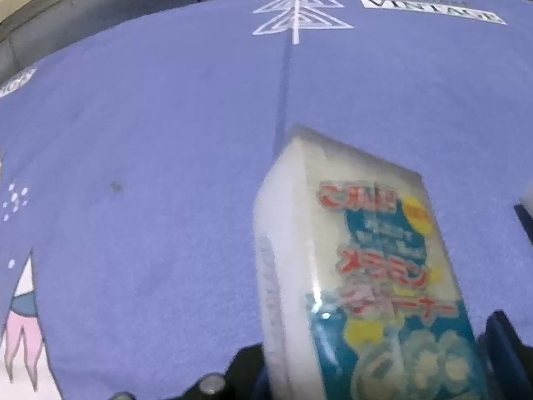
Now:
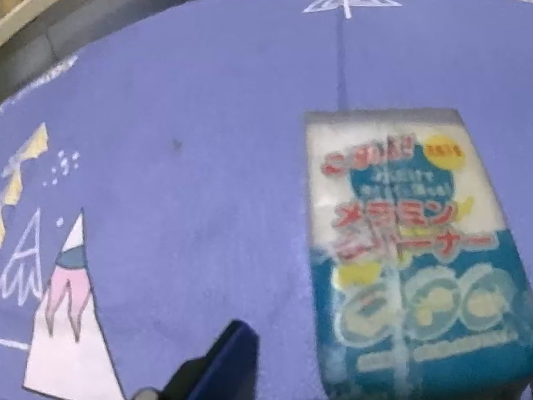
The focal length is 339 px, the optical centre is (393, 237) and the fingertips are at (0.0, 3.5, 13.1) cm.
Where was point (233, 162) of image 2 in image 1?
[172, 208]
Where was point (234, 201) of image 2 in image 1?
[174, 251]
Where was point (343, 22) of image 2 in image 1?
[291, 48]
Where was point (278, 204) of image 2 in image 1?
[217, 258]
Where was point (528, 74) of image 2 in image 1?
[481, 107]
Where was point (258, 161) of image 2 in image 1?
[196, 208]
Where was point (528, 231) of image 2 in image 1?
[475, 289]
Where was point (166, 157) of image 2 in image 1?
[108, 197]
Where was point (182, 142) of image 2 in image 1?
[123, 181]
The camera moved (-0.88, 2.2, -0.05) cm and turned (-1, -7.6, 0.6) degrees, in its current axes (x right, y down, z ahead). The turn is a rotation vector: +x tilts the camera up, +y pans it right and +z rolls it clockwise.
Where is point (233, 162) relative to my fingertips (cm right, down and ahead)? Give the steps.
In image 1: (172, 208)
Lens distortion: too large to triangulate
Depth by eye ~ 14.8 cm
Right of the camera ~ -7.7 cm
Down from the camera ~ -3.7 cm
Offset = (right, down, depth) - fingertips = (-7.7, -3.7, 14.8) - (0.0, 3.5, 13.1) = (-7.7, -7.2, 1.7) cm
Between the fingers? no
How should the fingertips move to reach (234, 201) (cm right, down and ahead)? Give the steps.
In image 1: (174, 251)
Lens distortion: too large to triangulate
Depth by eye ~ 13.7 cm
Right of the camera ~ -7.0 cm
Down from the camera ~ -1.6 cm
Offset = (right, down, depth) - fingertips = (-7.0, -1.6, 13.7) - (0.0, 3.5, 13.1) = (-7.0, -5.1, 0.6) cm
Between the fingers? no
